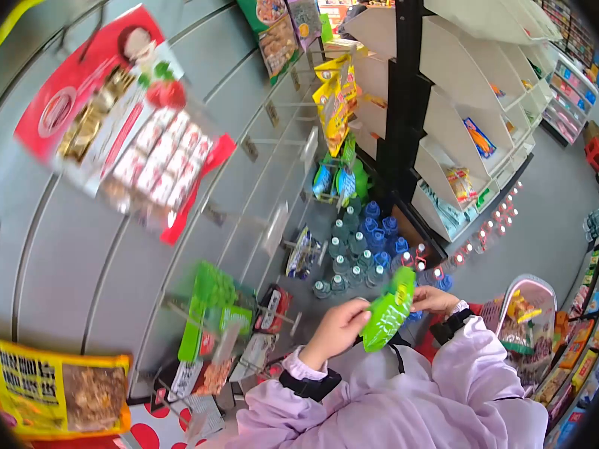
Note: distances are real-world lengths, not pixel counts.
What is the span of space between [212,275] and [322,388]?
0.852ft

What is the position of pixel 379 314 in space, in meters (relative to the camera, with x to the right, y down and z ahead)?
(0.125, 0.141, 0.326)

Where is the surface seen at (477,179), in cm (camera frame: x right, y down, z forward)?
(77.1, -18.7, 76.1)

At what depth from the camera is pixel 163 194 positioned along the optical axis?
0.211 m

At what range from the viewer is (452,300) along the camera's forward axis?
1.271 ft

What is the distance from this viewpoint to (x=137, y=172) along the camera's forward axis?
0.176 meters

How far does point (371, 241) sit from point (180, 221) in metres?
1.089

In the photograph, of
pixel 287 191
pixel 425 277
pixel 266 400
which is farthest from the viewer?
pixel 425 277

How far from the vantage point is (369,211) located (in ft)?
4.010

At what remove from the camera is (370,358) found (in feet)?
1.343

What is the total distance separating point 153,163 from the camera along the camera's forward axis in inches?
7.48

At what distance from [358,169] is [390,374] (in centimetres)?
100.1

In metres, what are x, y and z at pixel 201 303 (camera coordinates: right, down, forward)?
(-0.150, 0.123, 0.317)

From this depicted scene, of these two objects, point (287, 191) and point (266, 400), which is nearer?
point (266, 400)

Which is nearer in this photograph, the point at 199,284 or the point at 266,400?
the point at 266,400

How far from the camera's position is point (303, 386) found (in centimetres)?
27.8

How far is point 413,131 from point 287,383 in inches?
30.69

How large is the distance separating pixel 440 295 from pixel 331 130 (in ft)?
1.499

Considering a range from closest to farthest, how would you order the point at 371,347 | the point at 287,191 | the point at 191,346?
1. the point at 191,346
2. the point at 371,347
3. the point at 287,191

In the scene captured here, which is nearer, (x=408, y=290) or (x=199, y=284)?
(x=199, y=284)

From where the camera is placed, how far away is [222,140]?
11.25 inches

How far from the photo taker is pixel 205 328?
0.324 metres

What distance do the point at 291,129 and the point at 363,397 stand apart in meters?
0.559
